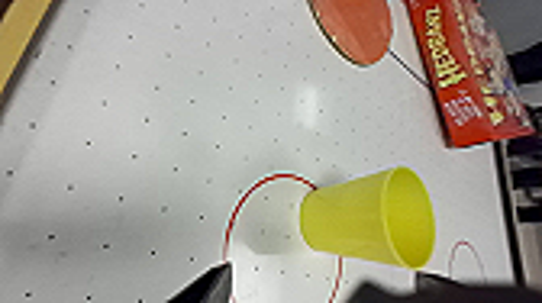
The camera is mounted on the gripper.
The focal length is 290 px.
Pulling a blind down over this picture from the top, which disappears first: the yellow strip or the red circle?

the yellow strip

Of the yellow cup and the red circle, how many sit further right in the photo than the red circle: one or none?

one

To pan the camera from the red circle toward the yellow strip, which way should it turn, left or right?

left

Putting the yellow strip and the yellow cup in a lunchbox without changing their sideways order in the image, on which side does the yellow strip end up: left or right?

left

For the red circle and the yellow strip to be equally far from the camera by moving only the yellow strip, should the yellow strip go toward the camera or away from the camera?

away from the camera

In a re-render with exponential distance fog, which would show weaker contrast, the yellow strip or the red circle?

the red circle

